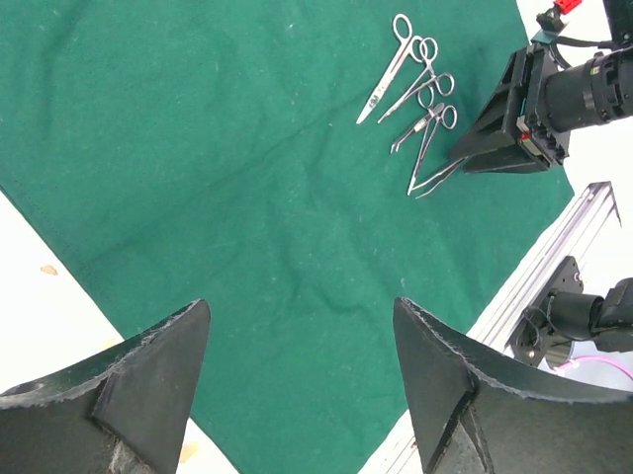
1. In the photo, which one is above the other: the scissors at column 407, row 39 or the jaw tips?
the scissors at column 407, row 39
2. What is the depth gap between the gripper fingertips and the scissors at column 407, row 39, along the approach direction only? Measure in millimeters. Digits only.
344
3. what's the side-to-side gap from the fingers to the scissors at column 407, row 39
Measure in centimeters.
right by 10
